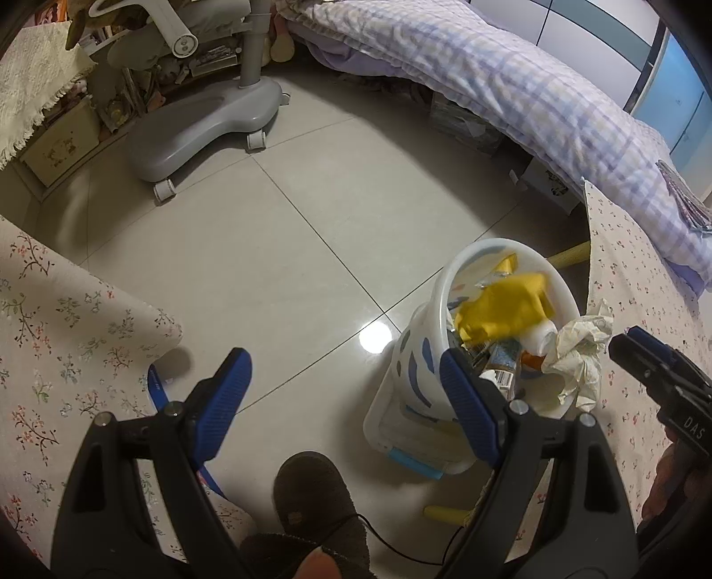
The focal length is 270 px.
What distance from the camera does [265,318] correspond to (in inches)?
19.87

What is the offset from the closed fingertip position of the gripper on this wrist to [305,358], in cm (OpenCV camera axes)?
(-7.3, 10.6, 34.6)

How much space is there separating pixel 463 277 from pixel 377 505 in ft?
1.35

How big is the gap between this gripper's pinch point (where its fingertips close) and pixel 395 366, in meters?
0.21

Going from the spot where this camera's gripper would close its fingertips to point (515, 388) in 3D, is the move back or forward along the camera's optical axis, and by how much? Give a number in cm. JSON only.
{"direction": "forward", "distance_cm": 7.8}

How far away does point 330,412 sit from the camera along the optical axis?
43.5 centimetres

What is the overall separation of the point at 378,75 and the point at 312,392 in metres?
0.93

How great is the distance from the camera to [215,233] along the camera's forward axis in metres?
0.58

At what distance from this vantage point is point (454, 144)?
2.648 ft

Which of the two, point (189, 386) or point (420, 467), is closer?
point (420, 467)

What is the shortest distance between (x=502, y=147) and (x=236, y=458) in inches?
48.11

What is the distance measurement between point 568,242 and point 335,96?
100.0 cm

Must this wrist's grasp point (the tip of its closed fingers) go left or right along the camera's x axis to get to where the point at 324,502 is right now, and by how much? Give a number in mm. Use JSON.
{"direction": "left", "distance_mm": 30}

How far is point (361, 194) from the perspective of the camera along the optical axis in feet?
2.17

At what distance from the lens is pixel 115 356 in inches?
10.80

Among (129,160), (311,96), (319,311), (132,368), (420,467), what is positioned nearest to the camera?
(420,467)

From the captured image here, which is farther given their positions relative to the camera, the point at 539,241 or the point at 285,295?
the point at 539,241

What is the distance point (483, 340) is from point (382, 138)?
2.447 ft

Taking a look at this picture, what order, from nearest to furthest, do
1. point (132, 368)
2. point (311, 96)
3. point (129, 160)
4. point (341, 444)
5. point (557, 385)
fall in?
point (557, 385) < point (132, 368) < point (341, 444) < point (129, 160) < point (311, 96)

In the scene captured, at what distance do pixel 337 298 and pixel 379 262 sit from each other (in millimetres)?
123

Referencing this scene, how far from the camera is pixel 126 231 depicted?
0.57 m

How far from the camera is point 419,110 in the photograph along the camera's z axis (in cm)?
89.5

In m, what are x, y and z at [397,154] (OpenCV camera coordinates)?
(0.155, -0.374, 0.749)

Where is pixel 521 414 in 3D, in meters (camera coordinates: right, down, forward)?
(0.056, 0.042, 0.066)

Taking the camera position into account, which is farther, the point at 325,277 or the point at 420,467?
the point at 325,277

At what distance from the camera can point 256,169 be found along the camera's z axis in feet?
2.25

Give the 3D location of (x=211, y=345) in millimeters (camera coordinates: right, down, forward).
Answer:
(-257, 124, 471)
